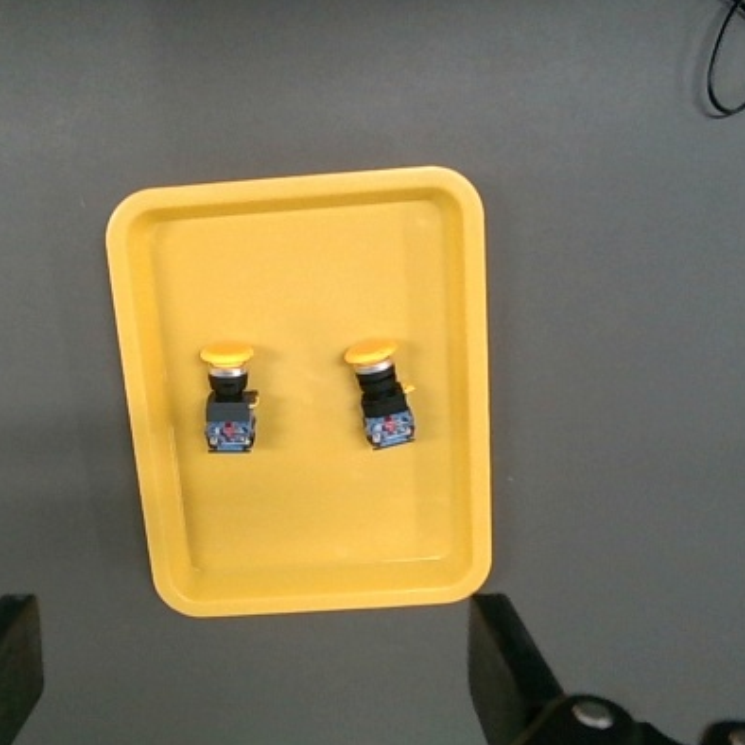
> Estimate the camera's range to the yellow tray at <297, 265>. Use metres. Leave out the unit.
0.545
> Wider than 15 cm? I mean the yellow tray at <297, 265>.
Yes
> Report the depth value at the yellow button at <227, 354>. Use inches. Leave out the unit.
21.1
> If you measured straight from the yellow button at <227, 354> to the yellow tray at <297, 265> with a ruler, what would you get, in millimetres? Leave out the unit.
84
